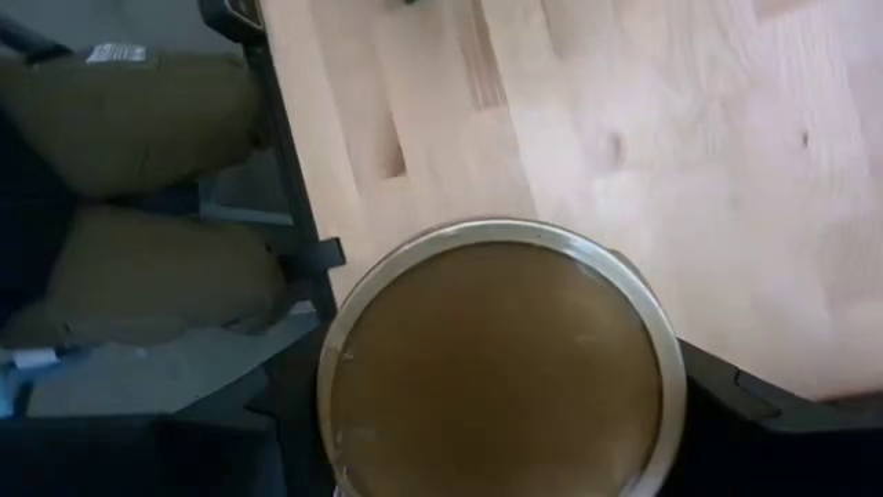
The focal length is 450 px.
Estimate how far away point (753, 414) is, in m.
0.06
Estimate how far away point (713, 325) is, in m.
0.34
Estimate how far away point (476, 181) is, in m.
0.37
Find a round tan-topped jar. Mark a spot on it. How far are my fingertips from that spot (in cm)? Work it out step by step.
Where the fingertips would meet: pixel (488, 327), depth ≈ 10.9 cm
Round tan-topped jar: pixel (498, 366), depth ≈ 7.4 cm
Forward = object depth - fingertip depth = 7.4 - 10.9 = -3.5 cm
Right of the fingertips ≈ -0.2 cm
Down from the fingertips ≈ 0.0 cm
Straight-line distance = √(forward² + right² + down²) = √((-3.5)² + (-0.2)² + 0.0²) = 3.5 cm
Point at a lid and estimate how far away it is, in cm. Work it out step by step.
Location: (331, 413)
Opposite edges: (320, 358), (682, 358)
Apparent span = 682 - 320 = 362 px
Actual span ≈ 6.1 cm
Distance = focal length × actual span / apparent span = 450 × 6.1 / 362 = 7.6 cm
